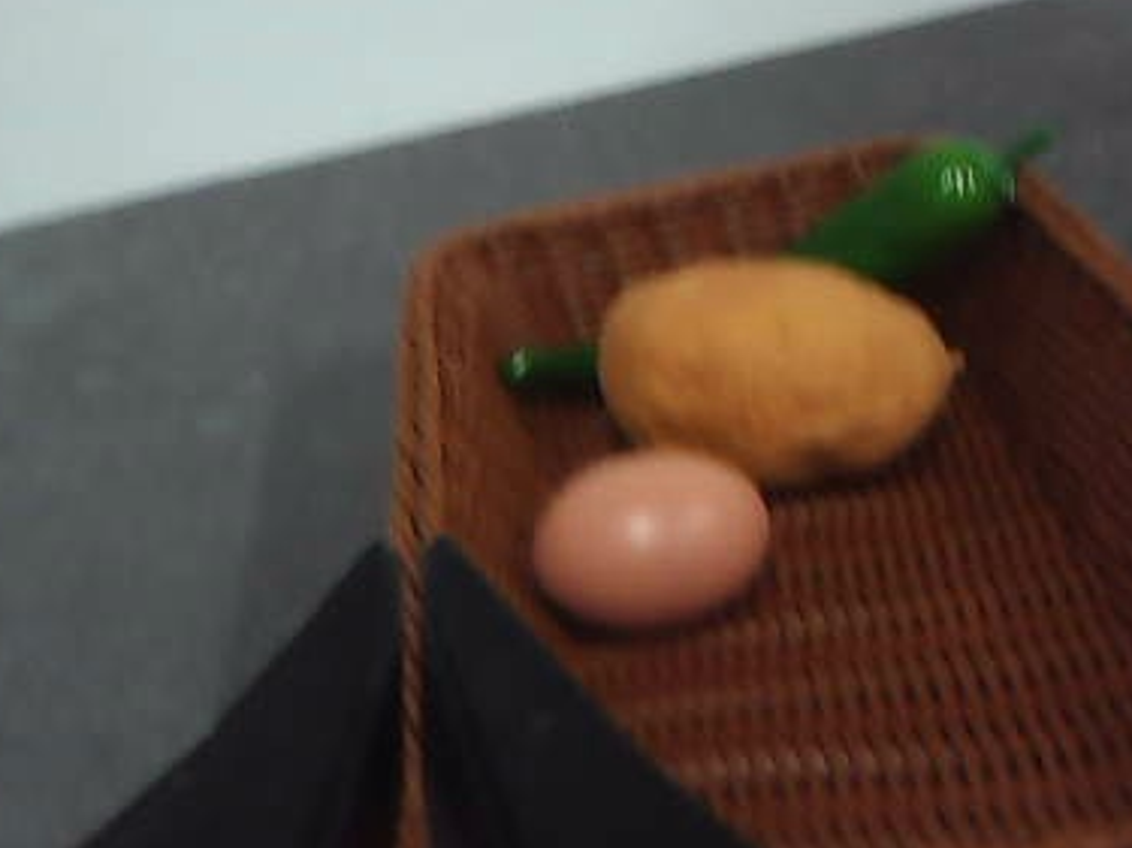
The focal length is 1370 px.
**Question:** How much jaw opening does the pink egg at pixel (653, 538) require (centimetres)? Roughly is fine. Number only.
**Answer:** 6

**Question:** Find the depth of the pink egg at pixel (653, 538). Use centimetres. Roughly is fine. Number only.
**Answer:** 33

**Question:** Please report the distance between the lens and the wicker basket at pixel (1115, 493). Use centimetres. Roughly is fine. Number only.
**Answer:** 33

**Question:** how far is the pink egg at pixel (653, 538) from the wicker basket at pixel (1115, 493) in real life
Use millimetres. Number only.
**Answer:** 112

